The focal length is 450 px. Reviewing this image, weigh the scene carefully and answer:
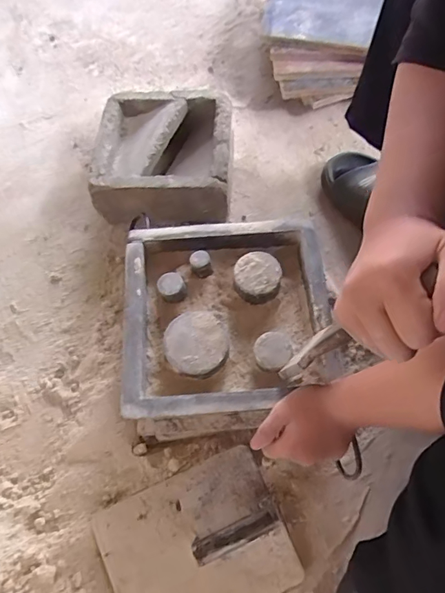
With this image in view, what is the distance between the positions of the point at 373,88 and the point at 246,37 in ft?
1.605

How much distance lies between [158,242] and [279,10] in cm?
52.1

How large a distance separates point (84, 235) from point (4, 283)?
138 mm

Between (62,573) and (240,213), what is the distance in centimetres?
54.8

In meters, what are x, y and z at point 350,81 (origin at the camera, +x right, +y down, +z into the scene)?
(0.224, -0.372, 0.778)

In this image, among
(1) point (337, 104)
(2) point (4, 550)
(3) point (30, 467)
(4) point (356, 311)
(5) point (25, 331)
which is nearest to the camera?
(4) point (356, 311)

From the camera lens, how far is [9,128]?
0.806 m

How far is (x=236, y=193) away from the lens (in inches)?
29.90

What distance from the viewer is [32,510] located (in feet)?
1.818

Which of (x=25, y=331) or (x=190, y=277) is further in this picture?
(x=25, y=331)

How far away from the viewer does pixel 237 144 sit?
803mm

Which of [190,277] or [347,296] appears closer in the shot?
[347,296]

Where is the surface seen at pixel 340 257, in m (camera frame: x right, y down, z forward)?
(0.182, -0.060, 0.684)

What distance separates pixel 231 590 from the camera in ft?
1.703

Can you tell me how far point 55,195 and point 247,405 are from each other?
49.9 cm

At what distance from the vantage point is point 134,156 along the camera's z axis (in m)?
0.681

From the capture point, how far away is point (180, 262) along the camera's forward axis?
594mm

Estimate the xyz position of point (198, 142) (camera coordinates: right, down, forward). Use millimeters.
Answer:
(-36, -249, 733)

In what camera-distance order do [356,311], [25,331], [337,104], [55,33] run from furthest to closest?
[55,33], [337,104], [25,331], [356,311]

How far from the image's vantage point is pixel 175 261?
23.39 inches

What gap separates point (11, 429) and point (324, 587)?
0.439 m

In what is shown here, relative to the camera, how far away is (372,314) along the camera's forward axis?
257 millimetres
